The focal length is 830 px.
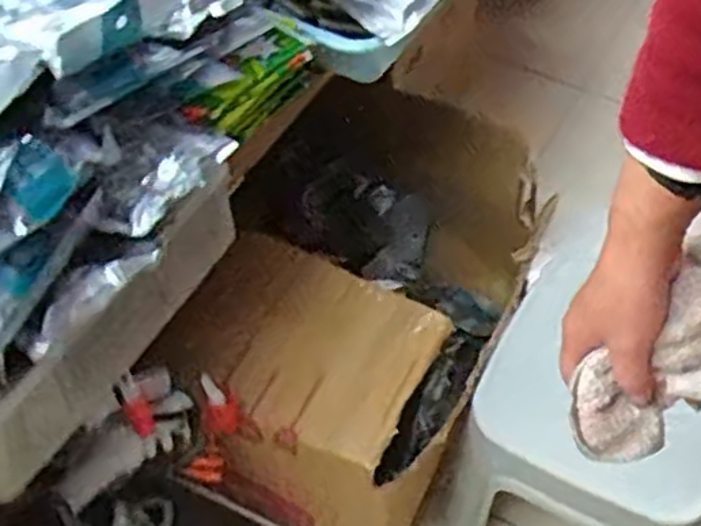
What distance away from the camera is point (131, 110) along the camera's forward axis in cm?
65.4

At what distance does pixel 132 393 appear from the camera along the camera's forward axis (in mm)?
754

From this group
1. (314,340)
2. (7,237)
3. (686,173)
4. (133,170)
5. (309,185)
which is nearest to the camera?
(686,173)

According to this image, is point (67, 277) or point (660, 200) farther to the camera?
point (67, 277)

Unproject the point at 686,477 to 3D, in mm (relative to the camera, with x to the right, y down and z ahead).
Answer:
(321, 206, 769)

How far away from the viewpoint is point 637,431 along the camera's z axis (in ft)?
1.740

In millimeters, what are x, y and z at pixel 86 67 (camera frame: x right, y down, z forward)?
(-183, -140, 629)

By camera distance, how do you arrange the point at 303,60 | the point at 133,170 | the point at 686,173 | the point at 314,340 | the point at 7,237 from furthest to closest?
the point at 314,340 > the point at 303,60 > the point at 133,170 > the point at 7,237 > the point at 686,173

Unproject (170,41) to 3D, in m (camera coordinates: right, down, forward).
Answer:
(-0.140, -0.177, 0.691)

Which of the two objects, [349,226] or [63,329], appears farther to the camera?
[349,226]

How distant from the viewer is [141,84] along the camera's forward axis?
2.144ft

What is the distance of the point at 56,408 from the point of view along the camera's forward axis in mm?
655

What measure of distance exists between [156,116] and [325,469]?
15.25 inches

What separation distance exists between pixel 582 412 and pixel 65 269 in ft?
1.196

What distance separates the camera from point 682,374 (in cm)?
50.2

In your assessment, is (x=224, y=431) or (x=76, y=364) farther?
(x=224, y=431)

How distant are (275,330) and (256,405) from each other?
0.273ft

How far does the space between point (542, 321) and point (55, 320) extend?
1.576ft

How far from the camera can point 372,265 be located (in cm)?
126.1

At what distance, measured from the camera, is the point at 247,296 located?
910mm

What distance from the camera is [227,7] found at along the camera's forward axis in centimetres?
73.0

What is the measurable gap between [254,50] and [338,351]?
11.95 inches

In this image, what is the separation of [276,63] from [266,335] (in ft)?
0.916
